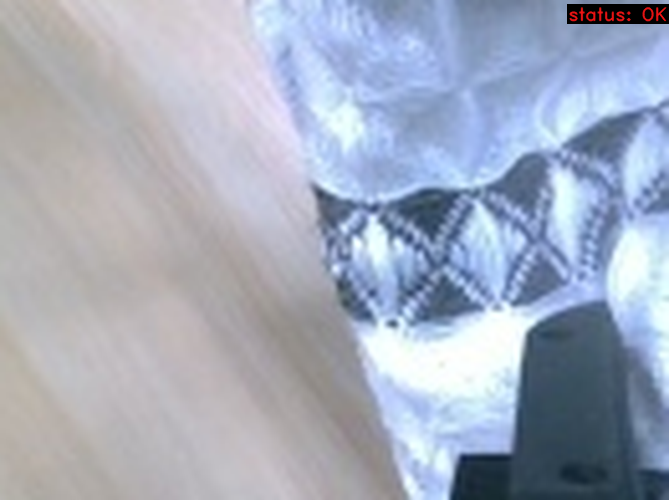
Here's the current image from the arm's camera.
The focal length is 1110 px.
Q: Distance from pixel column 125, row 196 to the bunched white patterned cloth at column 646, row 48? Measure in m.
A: about 0.116 m
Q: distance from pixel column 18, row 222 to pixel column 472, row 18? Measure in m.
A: about 0.119 m
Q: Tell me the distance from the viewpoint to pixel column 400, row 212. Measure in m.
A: about 0.101 m
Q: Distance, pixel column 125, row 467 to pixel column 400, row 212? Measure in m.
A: about 0.087 m
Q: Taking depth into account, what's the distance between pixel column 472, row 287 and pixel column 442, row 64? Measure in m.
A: about 0.020 m
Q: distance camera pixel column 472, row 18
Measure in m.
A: about 0.094 m
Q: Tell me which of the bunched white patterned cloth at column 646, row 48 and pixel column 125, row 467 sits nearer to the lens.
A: the bunched white patterned cloth at column 646, row 48
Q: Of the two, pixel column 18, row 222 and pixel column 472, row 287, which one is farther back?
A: pixel column 18, row 222
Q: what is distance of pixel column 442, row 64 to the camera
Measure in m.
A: about 0.096 m
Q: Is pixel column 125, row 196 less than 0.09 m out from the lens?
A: no
